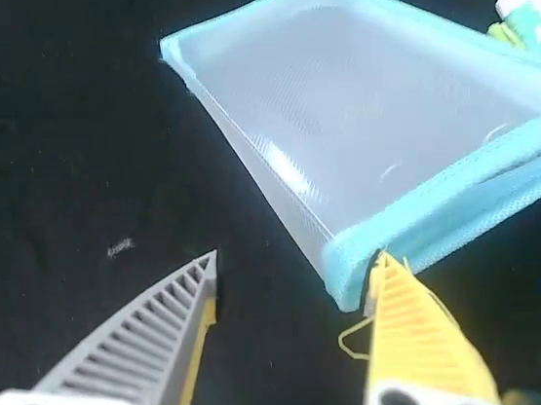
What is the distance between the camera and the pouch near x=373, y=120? 0.24m
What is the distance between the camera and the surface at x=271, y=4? 0.30m
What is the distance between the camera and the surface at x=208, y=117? 0.30m
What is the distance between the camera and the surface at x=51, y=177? 0.29m
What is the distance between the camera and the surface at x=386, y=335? 0.09m
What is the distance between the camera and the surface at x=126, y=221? 0.29m
